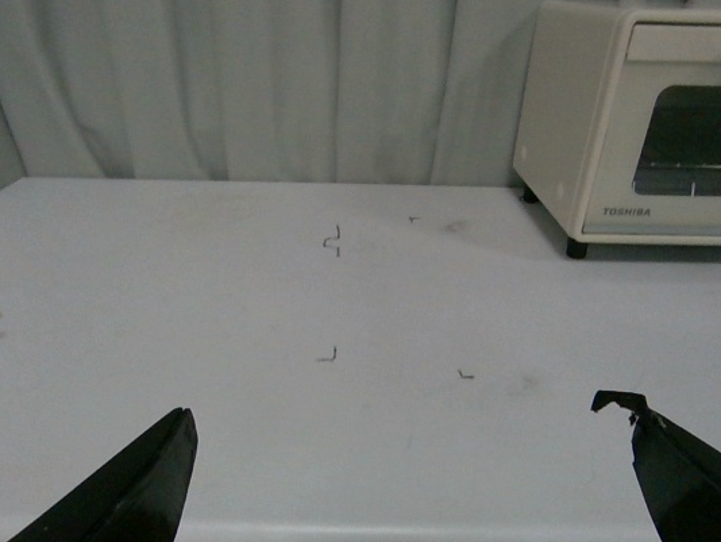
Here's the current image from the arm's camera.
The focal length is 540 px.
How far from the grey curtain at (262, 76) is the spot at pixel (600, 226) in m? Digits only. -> 0.399
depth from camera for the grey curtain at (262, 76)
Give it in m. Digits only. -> 0.625
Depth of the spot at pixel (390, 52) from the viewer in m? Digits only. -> 0.610
